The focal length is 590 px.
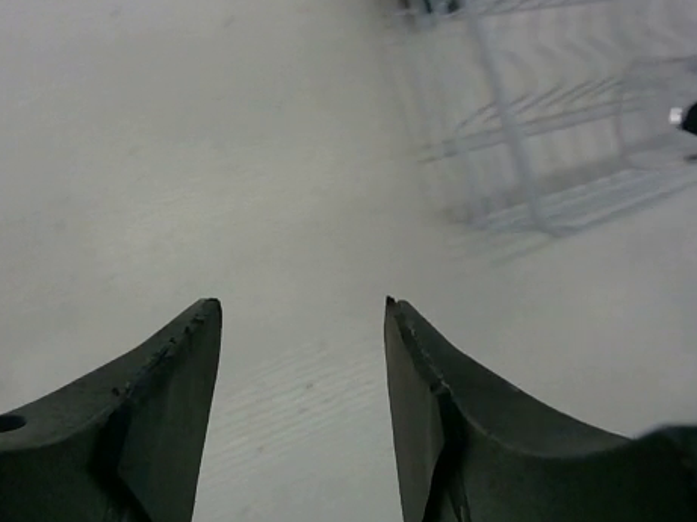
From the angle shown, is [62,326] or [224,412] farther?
[224,412]

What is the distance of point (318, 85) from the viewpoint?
42.2 cm

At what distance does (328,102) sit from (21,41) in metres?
0.201

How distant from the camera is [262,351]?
0.386 metres

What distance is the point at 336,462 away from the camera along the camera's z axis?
15.78 inches

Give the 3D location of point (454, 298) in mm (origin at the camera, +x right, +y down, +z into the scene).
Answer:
(81, 29, 456)

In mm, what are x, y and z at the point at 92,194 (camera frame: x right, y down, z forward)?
(-154, -40, 348)

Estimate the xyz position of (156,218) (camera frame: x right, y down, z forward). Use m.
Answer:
(-0.120, -0.026, 0.363)

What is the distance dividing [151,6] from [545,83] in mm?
340

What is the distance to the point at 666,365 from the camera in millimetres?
554

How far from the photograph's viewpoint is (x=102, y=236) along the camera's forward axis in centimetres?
34.8

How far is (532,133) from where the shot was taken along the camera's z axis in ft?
1.678

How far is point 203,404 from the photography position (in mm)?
129

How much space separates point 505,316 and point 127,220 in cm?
29.6

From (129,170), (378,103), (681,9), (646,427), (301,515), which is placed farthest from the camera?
(681,9)

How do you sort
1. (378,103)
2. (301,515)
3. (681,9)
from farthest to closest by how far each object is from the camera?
(681,9) > (378,103) > (301,515)

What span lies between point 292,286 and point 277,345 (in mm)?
40

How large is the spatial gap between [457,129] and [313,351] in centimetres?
21.4

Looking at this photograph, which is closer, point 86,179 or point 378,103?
point 86,179

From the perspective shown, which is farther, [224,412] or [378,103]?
[378,103]

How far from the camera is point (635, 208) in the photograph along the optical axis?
1.835 ft

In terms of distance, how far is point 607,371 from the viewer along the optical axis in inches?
20.48

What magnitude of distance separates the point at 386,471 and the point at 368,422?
0.120 feet
